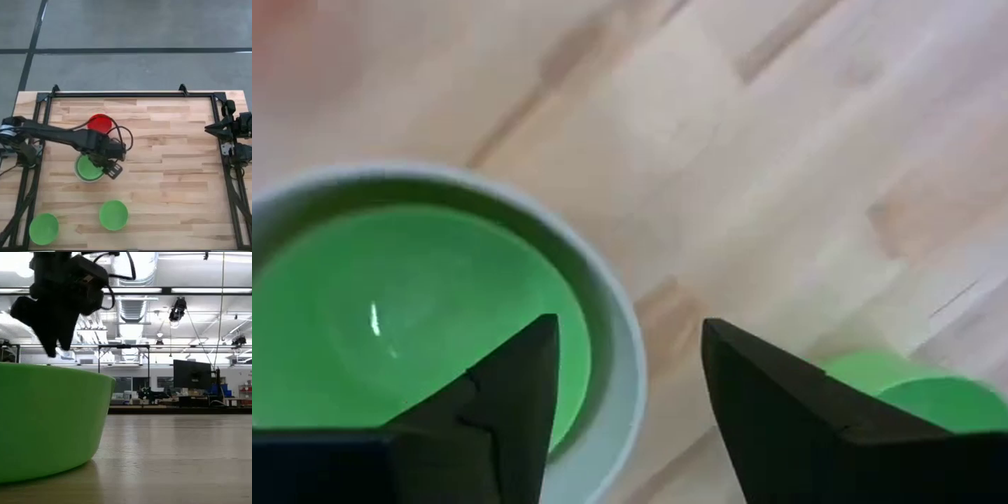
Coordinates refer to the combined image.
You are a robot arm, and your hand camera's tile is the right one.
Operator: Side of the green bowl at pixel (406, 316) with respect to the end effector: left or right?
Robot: left
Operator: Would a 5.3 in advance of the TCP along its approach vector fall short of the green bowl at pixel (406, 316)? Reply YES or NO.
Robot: NO
